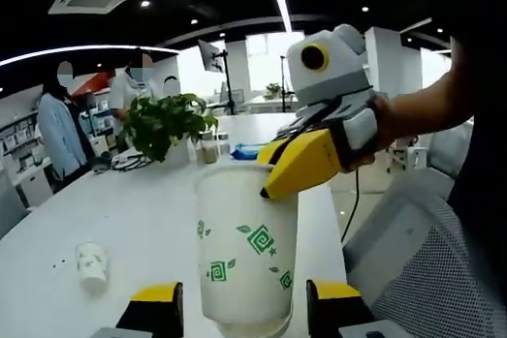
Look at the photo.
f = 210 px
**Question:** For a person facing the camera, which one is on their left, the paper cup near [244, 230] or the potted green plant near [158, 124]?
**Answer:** the paper cup

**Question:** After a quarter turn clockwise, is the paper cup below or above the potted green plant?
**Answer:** below

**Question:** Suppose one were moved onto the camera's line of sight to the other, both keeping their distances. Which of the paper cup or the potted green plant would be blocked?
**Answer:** the potted green plant

